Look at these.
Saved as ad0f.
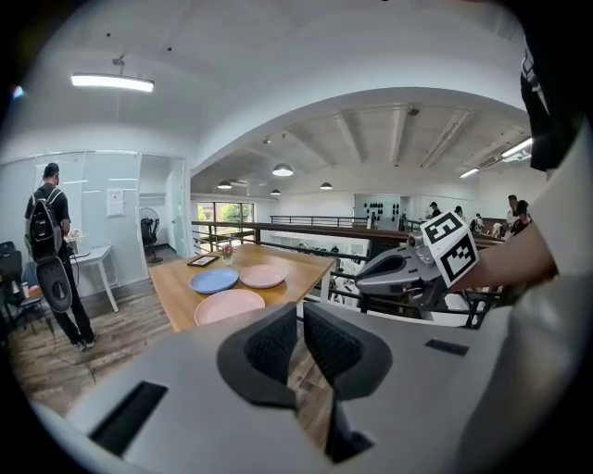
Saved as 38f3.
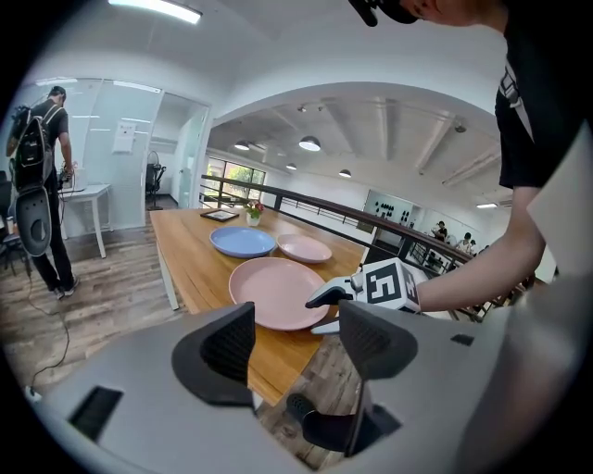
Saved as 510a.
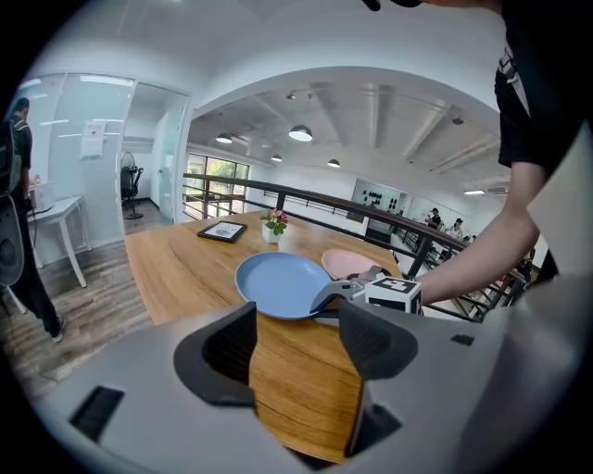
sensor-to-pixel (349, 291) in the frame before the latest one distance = 0.24 metres.
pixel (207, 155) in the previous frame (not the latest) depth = 4.21 metres.
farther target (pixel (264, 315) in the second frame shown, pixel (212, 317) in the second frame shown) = Pixel (264, 315) in the second frame shown.
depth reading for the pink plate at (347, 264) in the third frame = 0.52 metres.
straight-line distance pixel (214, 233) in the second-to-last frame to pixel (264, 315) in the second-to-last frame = 0.38 metres.
